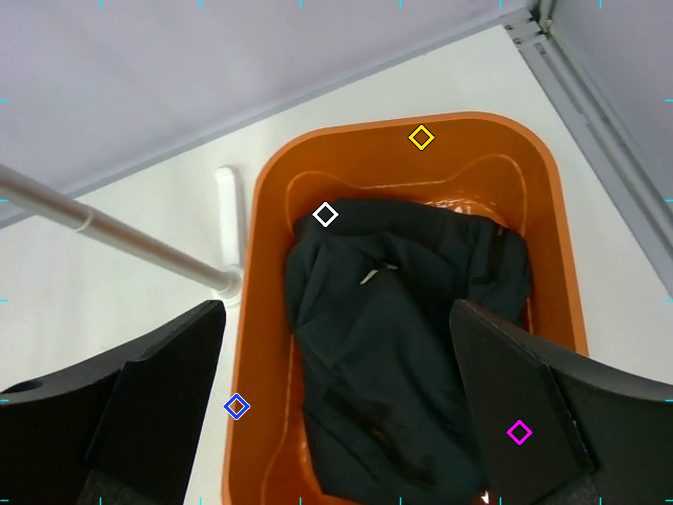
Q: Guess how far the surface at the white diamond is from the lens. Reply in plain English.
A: Roughly 424mm from the viewpoint.
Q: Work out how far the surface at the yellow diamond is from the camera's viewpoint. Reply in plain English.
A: I'd say 403mm.
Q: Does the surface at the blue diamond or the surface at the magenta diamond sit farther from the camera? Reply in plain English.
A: I'd go with the surface at the blue diamond.
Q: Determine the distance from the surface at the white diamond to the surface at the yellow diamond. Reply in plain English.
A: Roughly 121mm in a straight line.
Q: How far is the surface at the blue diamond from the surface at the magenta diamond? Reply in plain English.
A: That's roughly 290mm.
